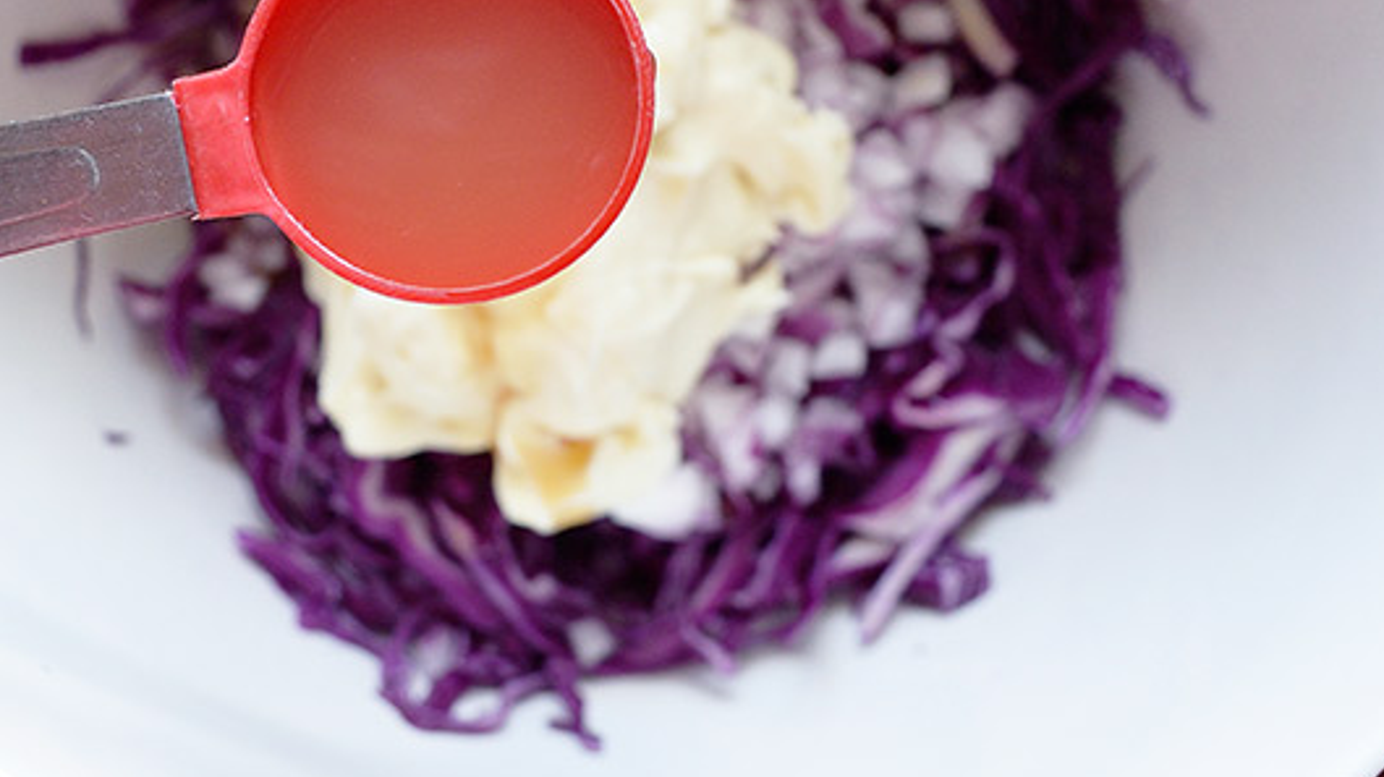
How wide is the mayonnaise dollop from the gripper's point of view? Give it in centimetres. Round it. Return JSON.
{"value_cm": 8}

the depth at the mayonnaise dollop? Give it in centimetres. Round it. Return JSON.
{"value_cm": 37}

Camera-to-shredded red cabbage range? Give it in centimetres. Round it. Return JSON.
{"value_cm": 40}

